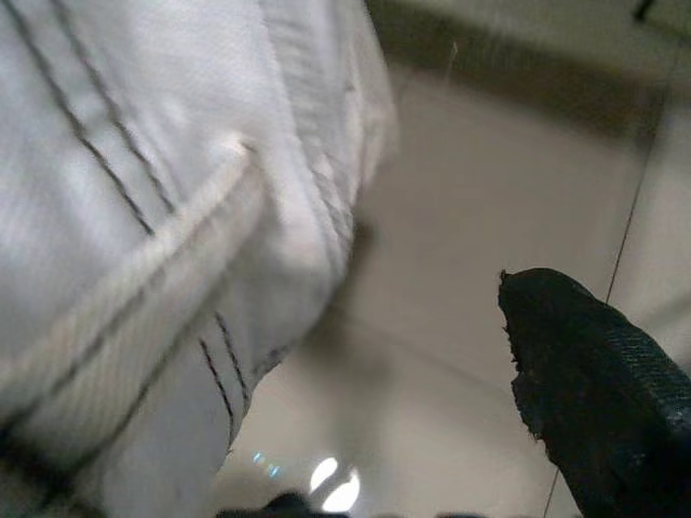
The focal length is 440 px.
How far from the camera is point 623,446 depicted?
0.062m

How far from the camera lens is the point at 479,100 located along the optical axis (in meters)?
0.970

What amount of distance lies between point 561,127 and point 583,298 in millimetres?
1016

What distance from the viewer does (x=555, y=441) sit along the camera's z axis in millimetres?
76

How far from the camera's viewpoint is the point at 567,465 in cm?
7.4

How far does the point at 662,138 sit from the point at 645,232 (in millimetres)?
242

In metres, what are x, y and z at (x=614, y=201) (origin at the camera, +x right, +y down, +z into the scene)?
(0.562, -0.112, 0.894)

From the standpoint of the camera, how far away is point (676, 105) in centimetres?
98.1

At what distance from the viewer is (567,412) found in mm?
72

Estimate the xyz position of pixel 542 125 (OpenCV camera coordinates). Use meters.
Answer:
(0.439, -0.286, 0.954)

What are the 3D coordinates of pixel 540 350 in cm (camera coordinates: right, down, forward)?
(3.8, 1.9, 8.4)

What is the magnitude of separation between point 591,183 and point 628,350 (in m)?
0.980

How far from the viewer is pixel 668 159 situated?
36.55 inches

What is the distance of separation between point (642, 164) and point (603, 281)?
0.296m

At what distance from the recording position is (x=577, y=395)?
7.1cm

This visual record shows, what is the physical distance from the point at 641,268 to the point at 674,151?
29.7 cm

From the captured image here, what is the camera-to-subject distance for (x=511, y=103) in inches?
38.21
